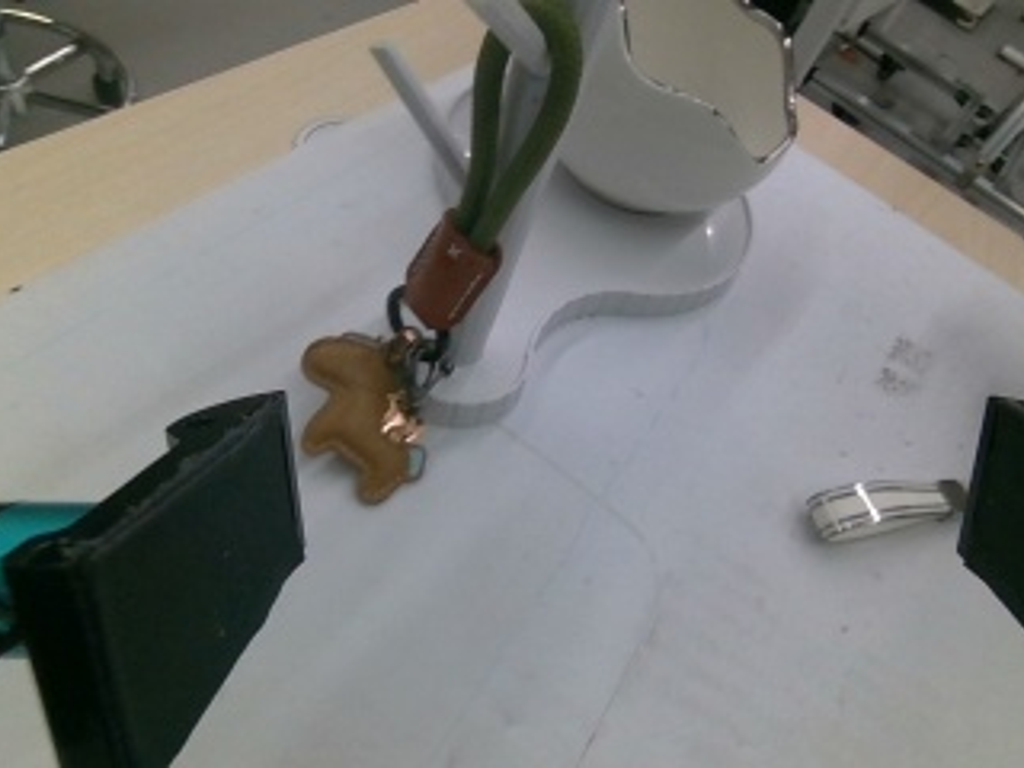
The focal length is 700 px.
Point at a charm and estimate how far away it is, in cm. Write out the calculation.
Position in the image: (363, 424)
Endpoints: (363, 337), (363, 500)
Span in pixels = 500 − 337 = 163 px
Physical span ≈ 5.4 cm
Distance from the camera = focal length × physical span ÷ span in pixels = 700 × 5.4 ÷ 163 = 23.2 cm
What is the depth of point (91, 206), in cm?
28.7
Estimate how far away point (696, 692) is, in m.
0.23
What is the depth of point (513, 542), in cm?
23.9
